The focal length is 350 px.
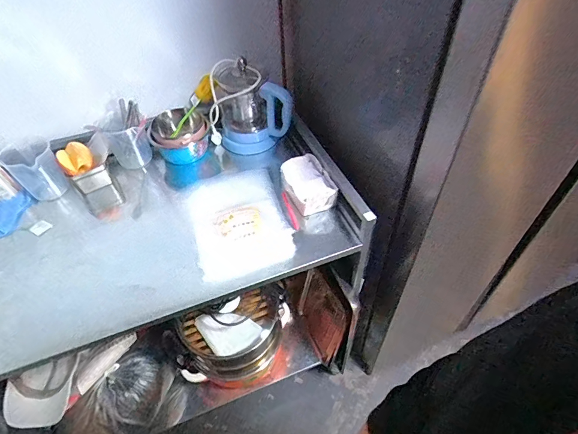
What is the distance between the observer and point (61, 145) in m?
0.951

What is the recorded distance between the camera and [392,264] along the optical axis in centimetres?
121.5

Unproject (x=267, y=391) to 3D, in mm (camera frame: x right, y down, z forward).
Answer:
(-84, 687, 1383)

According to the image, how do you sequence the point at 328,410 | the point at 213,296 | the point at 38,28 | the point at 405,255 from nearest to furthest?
the point at 213,296 < the point at 38,28 < the point at 405,255 < the point at 328,410

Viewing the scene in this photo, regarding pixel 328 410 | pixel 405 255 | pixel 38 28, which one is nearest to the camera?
pixel 38 28

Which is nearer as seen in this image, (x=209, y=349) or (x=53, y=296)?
(x=53, y=296)

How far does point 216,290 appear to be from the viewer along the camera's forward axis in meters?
0.755

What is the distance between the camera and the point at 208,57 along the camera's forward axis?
109.4 cm

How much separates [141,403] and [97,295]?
1.609 feet

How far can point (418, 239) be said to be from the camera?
114.6 cm

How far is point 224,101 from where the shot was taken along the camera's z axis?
3.192 ft

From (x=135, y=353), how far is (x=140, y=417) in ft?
0.607

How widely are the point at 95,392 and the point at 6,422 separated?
216mm

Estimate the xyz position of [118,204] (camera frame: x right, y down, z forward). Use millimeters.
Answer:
(-518, -37, 1064)

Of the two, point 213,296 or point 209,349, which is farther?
point 209,349

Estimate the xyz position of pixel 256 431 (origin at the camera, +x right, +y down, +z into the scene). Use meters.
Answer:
(-0.120, 0.799, 1.307)

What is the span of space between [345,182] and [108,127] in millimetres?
689

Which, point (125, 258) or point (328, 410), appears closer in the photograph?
point (125, 258)

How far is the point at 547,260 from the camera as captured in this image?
1559 mm

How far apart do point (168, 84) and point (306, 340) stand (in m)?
1.036

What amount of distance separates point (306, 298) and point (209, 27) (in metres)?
1.002

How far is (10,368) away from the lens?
0.657m

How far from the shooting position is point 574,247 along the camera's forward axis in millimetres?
1498
